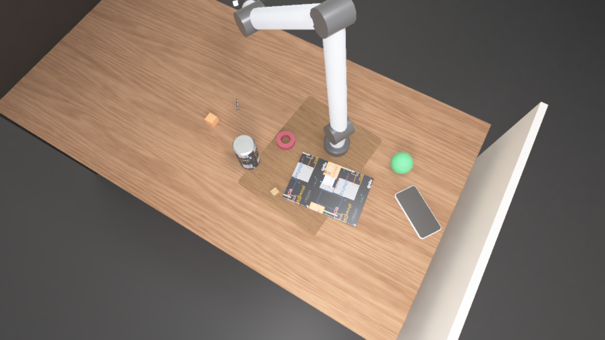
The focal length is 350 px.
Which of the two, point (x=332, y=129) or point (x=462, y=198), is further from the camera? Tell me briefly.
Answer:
I'd go with point (x=462, y=198).
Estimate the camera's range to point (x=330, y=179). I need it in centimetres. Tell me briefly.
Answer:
Roughly 107.0 centimeters.
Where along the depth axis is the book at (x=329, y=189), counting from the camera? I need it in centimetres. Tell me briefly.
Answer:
Maybe 105.8 centimeters.
